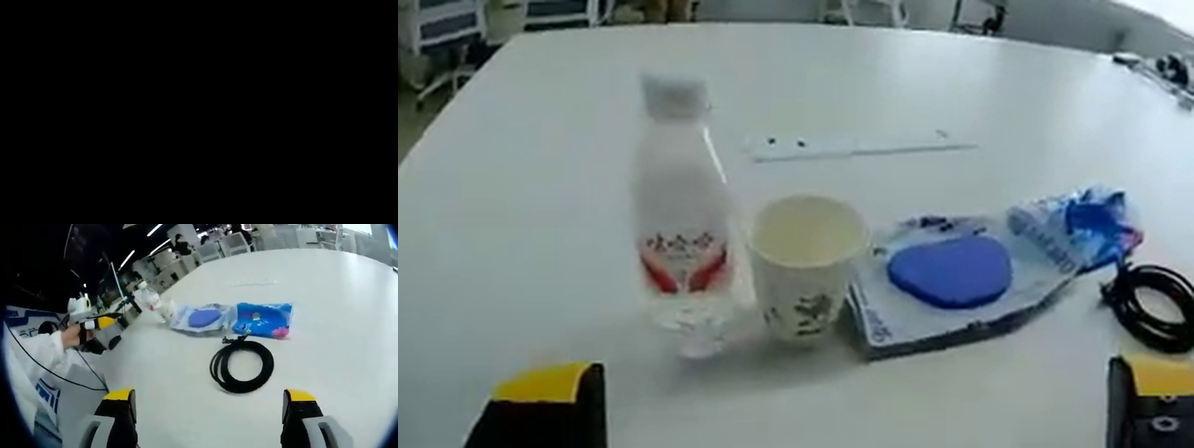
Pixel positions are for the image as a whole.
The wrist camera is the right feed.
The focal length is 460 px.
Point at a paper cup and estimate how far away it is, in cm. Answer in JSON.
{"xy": [805, 268], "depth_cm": 23.6}
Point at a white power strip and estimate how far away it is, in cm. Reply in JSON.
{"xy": [855, 144], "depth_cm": 54.3}
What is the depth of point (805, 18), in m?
1.606
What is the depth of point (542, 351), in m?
0.227
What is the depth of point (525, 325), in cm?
23.9
